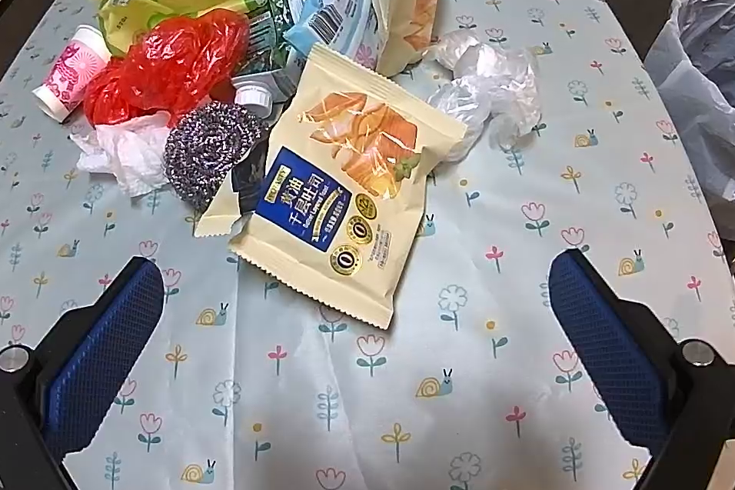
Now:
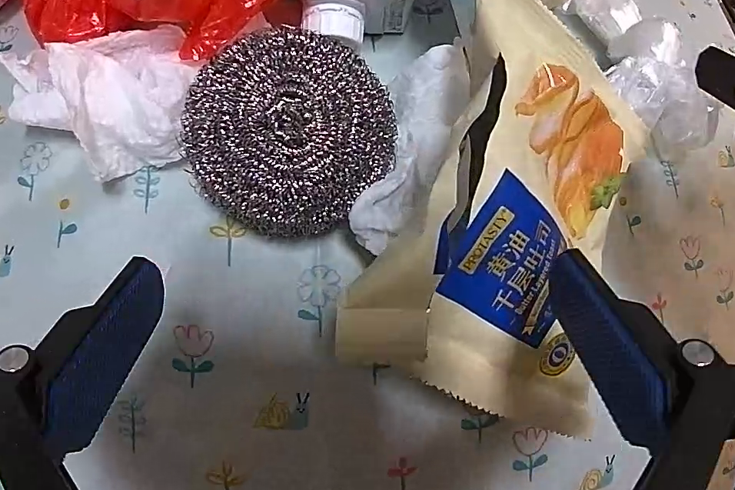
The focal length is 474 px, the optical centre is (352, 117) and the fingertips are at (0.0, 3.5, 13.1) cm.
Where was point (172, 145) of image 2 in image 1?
[163, 174]
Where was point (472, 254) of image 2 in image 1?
[270, 192]
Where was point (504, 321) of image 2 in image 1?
[297, 231]
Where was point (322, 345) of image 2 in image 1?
[239, 274]
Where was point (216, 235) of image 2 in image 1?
[188, 221]
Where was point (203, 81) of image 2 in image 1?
[172, 135]
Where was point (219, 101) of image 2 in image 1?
[179, 145]
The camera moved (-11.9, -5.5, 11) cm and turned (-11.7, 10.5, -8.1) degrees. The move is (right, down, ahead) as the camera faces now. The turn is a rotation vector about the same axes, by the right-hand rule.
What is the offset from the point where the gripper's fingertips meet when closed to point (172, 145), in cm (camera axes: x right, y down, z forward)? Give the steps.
Match in image 1: (163, 174)
Lens distortion: too large to triangulate
Depth ≈ 17.4 cm
Right of the camera ≈ -7.0 cm
Down from the camera ≈ 1.1 cm
Offset = (right, down, depth) - fingertips = (-7.0, 1.1, 17.4) - (0.0, 3.5, 13.1) = (-7.0, -2.4, 4.3) cm
Between the fingers? no
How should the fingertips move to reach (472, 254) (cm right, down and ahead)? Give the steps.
Match in image 1: (270, 192)
Lens distortion: small
Without the rotation = (270, 192) rotated by (11.7, -10.5, 8.1) degrees = (174, 77)
Parallax in x = 174 - 472 = -298 px
Pixels from centre = 174 - 352 = -178 px
Depth = (focal length × move right - pixels from centre × move ahead) / parallax = (474 × (-11.9) - (-178) × 11) / (-298) = (-5640.6 - (-1958)) / (-298) = -3682.6 / (-298) = 12.4 cm
Right of the camera ≈ 3.3 cm
Down from the camera ≈ 3.8 cm
Offset = (right, down, depth) - fingertips = (3.3, 3.8, 12.4) - (0.0, 3.5, 13.1) = (3.3, 0.3, -0.7) cm
Between the fingers? maybe
